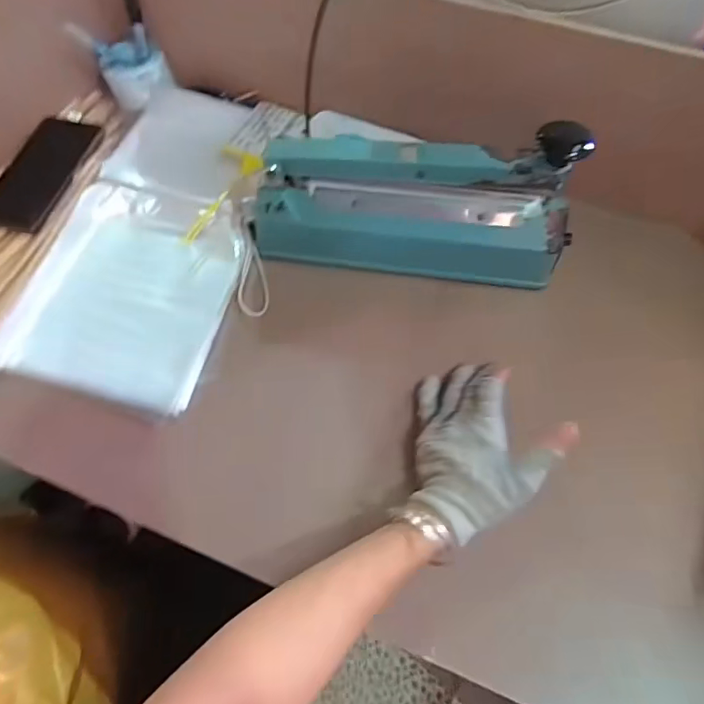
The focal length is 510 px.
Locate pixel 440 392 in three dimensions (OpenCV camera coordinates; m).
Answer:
(0.082, 0.037, 0.463)

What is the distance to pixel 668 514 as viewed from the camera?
47.9 centimetres

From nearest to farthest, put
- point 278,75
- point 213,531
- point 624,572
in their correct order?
point 213,531 → point 624,572 → point 278,75

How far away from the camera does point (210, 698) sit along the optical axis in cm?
26.9

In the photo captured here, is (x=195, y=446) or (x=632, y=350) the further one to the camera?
(x=632, y=350)

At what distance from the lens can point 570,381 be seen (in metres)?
0.568

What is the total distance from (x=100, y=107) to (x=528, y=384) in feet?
2.088

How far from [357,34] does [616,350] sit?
477 millimetres

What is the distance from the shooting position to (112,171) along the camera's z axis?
57.2cm

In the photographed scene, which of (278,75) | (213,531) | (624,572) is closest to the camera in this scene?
(213,531)

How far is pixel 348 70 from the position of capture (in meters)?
0.625

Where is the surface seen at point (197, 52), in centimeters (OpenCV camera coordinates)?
(-18.8, -36.7, 61.7)

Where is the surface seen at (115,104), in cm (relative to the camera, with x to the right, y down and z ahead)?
(-30.6, -32.3, 65.9)

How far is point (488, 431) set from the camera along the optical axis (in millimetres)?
404

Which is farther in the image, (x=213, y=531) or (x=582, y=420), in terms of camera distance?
(x=582, y=420)

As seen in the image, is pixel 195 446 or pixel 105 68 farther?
pixel 105 68

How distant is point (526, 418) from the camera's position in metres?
0.586

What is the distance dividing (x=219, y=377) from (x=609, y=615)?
1.490 ft

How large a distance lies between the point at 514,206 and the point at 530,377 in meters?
0.210

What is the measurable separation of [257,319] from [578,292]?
0.351m

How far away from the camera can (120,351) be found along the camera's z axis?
496mm

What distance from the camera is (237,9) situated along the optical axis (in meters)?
0.579

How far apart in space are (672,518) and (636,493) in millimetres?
38
